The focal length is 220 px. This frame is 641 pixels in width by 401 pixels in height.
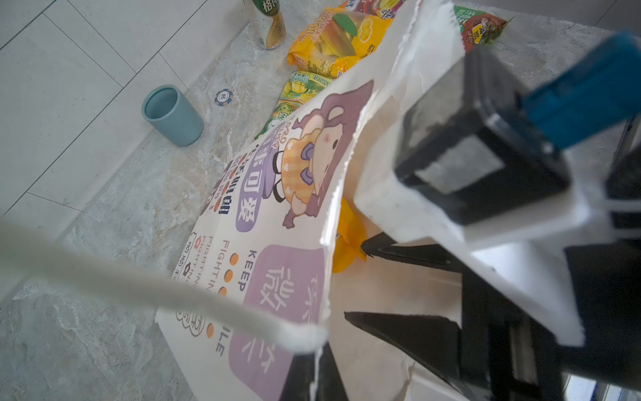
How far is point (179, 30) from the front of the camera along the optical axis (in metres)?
0.48

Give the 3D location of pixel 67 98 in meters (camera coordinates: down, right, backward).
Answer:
(-0.187, -0.429, -0.396)

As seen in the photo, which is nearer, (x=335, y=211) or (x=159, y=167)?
(x=335, y=211)

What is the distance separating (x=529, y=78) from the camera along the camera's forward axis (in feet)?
1.22

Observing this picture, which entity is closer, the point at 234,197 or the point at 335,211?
the point at 335,211

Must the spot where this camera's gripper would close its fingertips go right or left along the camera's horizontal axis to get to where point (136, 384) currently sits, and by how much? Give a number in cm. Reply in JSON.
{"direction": "left", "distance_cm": 24.6}

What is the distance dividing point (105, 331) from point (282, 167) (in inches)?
16.35

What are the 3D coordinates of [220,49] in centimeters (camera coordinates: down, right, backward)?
(-35.7, -21.4, -53.2)

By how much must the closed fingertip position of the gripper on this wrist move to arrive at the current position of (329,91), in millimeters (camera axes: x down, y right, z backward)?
(-117, 12, -39)

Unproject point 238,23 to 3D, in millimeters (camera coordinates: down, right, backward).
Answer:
(-440, -182, -564)

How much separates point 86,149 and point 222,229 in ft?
1.53

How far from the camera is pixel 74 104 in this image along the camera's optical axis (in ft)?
1.33

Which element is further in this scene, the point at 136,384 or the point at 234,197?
the point at 136,384

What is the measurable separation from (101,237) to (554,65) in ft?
2.73

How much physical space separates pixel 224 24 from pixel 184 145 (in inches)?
12.47

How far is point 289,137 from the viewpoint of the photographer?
15.3cm

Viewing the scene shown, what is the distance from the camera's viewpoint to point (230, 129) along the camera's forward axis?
44.0cm

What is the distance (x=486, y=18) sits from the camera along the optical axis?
39.3cm

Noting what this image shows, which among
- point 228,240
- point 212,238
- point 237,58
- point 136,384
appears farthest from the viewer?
point 237,58

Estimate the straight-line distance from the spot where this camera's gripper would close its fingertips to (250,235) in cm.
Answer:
7.5

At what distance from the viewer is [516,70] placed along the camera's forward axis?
0.38m

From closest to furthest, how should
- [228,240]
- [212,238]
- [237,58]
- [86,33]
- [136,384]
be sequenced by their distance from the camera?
1. [228,240]
2. [212,238]
3. [136,384]
4. [86,33]
5. [237,58]

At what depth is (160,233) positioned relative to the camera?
1.281ft

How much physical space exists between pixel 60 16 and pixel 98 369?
0.51 meters

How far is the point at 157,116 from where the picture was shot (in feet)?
1.41

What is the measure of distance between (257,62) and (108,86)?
0.29 m

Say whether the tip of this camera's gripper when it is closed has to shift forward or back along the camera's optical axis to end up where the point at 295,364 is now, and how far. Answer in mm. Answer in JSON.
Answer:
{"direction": "back", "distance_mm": 21}
